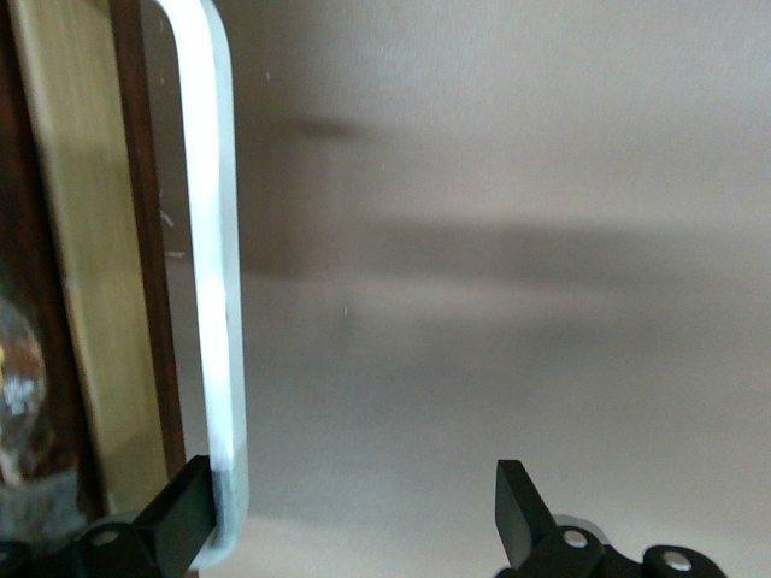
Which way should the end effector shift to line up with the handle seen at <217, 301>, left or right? left
